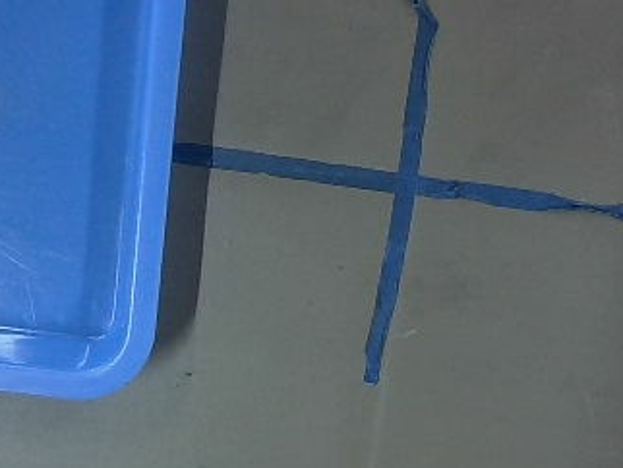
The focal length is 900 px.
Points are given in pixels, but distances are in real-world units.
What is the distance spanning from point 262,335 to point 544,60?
19.2 centimetres

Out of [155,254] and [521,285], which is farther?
[521,285]

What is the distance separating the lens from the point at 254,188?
1.458ft

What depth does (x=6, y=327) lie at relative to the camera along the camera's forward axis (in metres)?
0.453

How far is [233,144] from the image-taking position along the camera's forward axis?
44.2 centimetres

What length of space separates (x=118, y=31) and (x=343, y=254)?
150 millimetres

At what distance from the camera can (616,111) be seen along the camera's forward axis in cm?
43.9

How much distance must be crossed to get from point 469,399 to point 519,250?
8.1cm

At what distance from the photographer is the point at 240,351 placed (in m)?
0.454

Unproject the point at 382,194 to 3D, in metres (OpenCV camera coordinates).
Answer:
(0.035, -0.019, 0.444)

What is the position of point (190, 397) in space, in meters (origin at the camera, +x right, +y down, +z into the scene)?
(-0.062, 0.084, 0.457)

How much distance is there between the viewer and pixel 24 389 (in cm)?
42.6

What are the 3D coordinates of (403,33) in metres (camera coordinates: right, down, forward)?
(0.044, -0.095, 0.436)

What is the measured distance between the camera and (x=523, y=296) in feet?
1.476

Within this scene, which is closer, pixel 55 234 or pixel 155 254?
pixel 155 254

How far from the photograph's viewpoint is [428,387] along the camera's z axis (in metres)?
0.456

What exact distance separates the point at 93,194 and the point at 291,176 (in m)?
0.097

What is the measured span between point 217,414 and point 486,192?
0.176 m

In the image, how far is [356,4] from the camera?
17.10 inches

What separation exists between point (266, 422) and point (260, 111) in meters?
0.157
